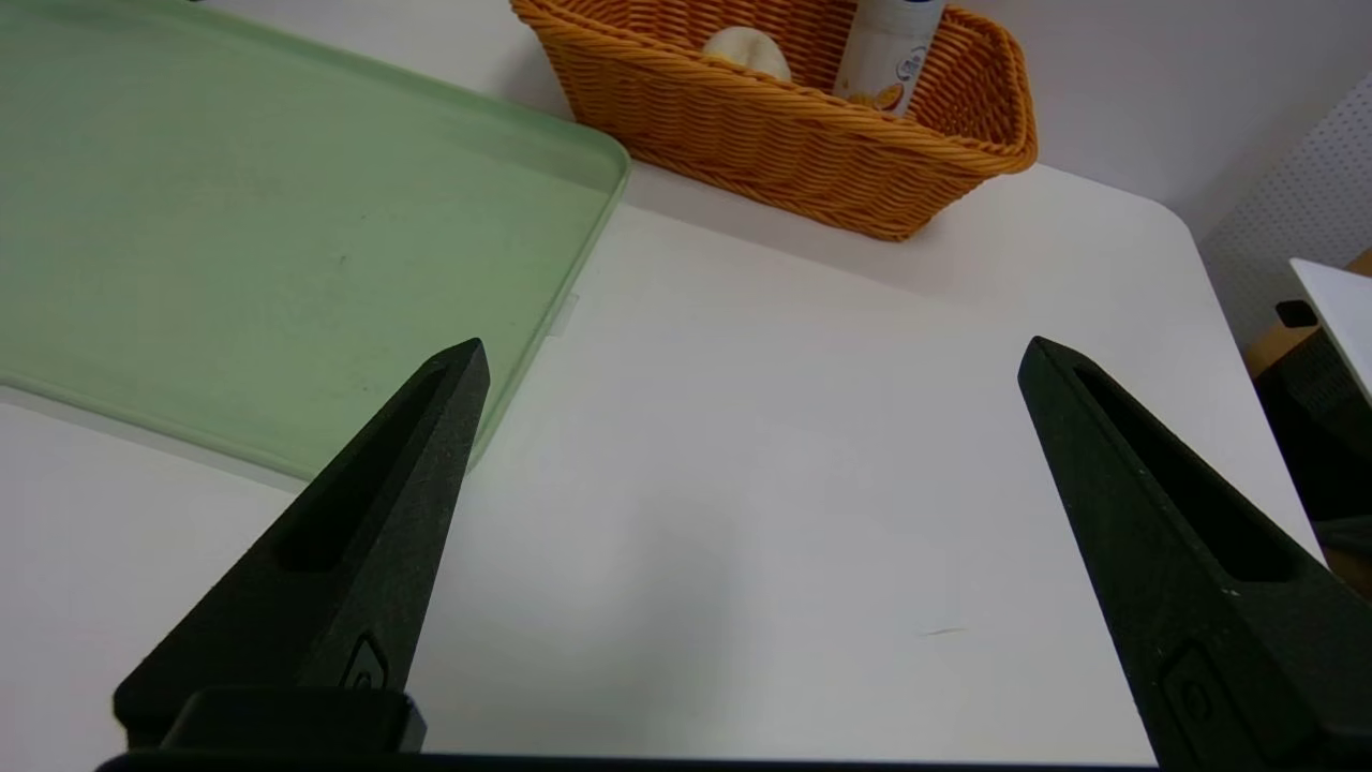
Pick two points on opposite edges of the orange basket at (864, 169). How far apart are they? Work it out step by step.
True size ~ 26.1 cm
Edges: (579, 120), (1033, 120)
Apparent size = 1033 - 579 = 454 px
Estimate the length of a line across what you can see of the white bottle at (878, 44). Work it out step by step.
True size ~ 4.8 cm
Edges: (849, 35), (925, 59)
Apparent size = sqrt((925 - 849)**2 + (59 - 35)**2) = 80 px
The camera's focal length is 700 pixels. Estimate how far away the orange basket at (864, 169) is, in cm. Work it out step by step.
Depth = focal length * true size / apparent size = 700 * 26.1 / 454 = 40.2 cm
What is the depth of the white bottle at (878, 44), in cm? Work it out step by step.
Depth = focal length * true size / apparent size = 700 * 4.8 / 80 = 42.0 cm
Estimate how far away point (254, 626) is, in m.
0.070
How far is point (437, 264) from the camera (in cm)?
34.5
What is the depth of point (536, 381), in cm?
31.5
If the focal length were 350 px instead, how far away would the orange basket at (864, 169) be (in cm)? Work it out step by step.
Depth = focal length * true size / apparent size = 350 * 26.1 / 454 = 20.1 cm
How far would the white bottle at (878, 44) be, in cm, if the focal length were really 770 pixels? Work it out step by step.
Depth = focal length * true size / apparent size = 770 * 4.8 / 80 = 46.2 cm
